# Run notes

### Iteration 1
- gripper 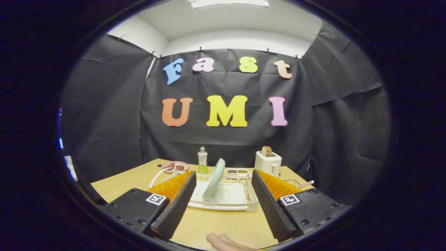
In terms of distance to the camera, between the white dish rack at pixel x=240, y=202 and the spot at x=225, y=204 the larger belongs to the white dish rack at pixel x=240, y=202.
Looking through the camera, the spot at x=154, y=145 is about 90.3 centimeters away.
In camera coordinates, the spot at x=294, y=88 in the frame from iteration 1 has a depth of 91.4 centimeters.
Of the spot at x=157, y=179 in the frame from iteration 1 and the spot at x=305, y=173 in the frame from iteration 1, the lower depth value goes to the spot at x=157, y=179 in the frame from iteration 1.

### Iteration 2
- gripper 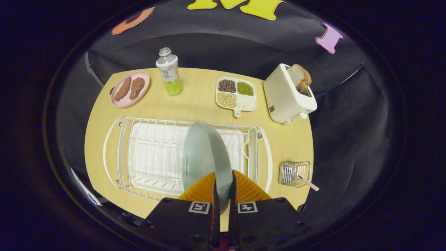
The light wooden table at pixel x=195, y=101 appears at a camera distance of 40.0 centimeters.

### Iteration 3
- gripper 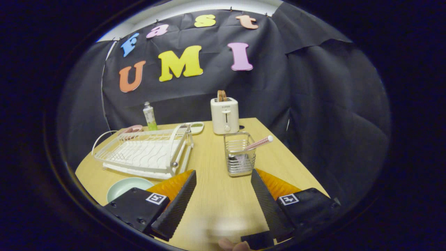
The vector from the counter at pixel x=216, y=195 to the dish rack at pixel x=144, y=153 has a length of 34.4 centimeters.
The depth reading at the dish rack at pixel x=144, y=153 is 35.3 centimeters.
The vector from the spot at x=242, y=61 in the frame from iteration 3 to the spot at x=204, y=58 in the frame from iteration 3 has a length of 28.1 centimeters.
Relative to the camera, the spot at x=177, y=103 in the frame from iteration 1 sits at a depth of 94.8 centimeters.
